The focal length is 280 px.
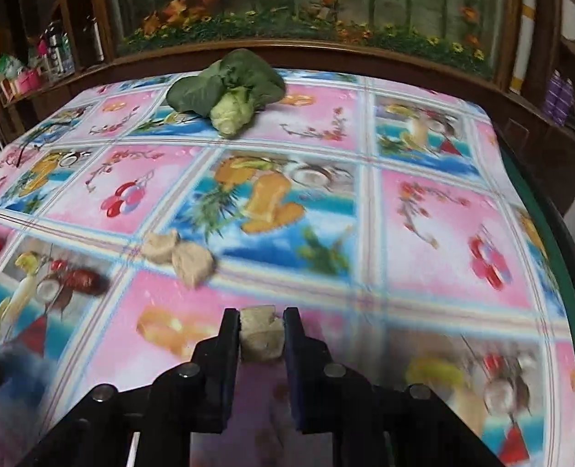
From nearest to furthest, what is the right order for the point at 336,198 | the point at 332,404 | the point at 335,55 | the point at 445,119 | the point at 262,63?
the point at 332,404, the point at 336,198, the point at 262,63, the point at 445,119, the point at 335,55

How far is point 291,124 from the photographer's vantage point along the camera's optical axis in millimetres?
296

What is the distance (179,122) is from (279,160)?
0.16 meters

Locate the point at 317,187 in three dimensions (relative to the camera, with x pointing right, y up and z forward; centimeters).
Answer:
(2.3, 3.5, 21.6)

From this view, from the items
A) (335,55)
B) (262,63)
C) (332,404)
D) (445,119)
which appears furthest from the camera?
(335,55)

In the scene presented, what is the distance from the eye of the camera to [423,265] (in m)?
0.17

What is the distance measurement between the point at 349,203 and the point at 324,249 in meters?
0.05

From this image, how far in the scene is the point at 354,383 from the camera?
64 millimetres

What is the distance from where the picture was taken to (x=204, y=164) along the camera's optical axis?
23.7cm

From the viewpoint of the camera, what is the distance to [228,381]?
6.6 cm

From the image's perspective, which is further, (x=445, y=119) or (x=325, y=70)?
(x=325, y=70)

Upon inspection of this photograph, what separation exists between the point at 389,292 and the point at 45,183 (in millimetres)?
353

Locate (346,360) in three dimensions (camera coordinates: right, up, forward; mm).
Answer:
(30, -60, 124)

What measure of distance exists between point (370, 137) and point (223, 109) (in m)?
0.15

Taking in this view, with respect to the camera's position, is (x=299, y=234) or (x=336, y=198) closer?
(x=299, y=234)

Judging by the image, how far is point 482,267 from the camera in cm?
16.5

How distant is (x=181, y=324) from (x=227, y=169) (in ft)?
0.46

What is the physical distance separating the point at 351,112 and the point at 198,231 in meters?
0.23

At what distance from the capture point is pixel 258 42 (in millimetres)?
903

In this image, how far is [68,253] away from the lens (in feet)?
0.53

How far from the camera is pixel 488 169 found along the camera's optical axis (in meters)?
0.26

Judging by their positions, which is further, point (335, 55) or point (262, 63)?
point (335, 55)

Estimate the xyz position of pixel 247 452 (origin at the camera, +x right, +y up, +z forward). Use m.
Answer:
(-0.014, -0.092, 0.092)
